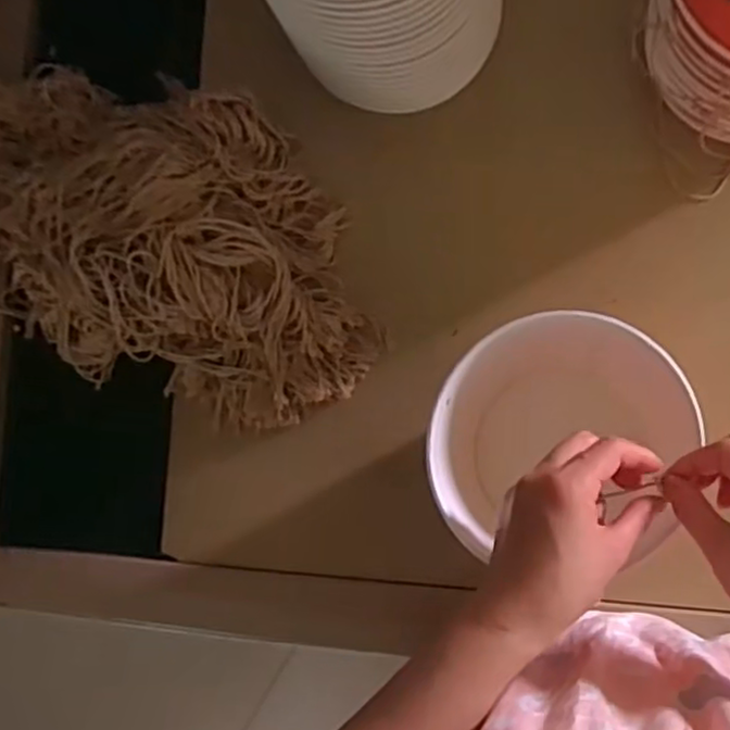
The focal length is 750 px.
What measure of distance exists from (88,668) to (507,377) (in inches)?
69.39

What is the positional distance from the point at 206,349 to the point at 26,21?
1.011 feet

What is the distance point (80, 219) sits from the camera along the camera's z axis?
582mm

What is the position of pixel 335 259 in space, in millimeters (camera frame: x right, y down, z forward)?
(-14, -76, 609)

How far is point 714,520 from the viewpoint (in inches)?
14.25

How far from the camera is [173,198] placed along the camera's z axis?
565 mm

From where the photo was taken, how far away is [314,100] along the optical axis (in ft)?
2.199

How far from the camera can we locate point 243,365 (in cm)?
59.7

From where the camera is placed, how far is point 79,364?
0.634 meters

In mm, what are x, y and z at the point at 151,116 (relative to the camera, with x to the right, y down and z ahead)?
(-137, -166, 593)

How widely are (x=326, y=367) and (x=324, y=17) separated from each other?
0.749ft

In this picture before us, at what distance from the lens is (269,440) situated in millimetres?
611

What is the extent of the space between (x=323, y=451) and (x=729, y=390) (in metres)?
0.325

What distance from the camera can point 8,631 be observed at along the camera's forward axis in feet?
5.728

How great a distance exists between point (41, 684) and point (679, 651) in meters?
1.811

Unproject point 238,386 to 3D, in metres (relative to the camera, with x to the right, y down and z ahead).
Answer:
(-0.087, 0.022, 0.601)

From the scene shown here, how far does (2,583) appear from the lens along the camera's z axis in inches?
26.09

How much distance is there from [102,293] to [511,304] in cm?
28.9
